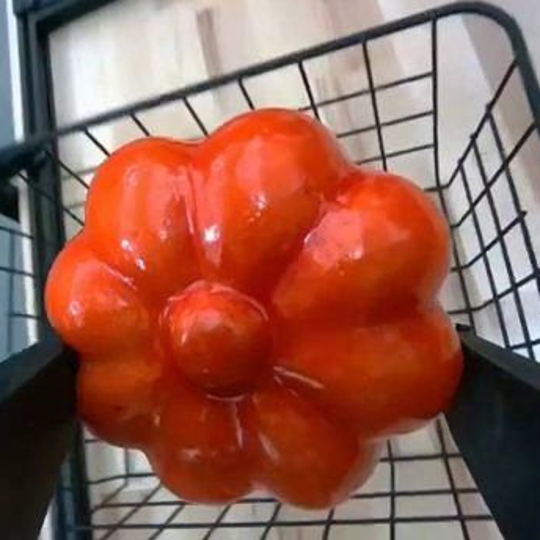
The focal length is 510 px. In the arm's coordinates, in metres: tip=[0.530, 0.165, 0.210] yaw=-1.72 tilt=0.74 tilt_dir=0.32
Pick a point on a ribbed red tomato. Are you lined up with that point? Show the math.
Ribbed red tomato: at (250, 297)
Going straight down, the gripper lands at: (261, 351)
Error right in the picture: about 0.006 m (as if seen from straight overhead; perspective puts the point's pixel left of the landing spot)
Error up in the picture: about 0.006 m
Picture right, in the arm's axes = (cos(yaw), sin(yaw)) = (cos(-1.72), sin(-1.72)) = (-0.149, -0.989)
Picture up, in the arm's axes = (-sin(yaw), cos(yaw)) = (0.989, -0.149)
Move = error right * picture right + error up * picture up = 0.006 * (-0.149, -0.989) + 0.006 * (0.989, -0.149) = (0.005, -0.007) m
Target = tip + move = (0.530, 0.165) + (0.005, -0.007) = (0.535, 0.158) m
Distance to move = sqrt(0.005^2 + (-0.007)^2) = 0.009 m
Lined up (within 0.02 m)? 0.009 < 0.02, so yes
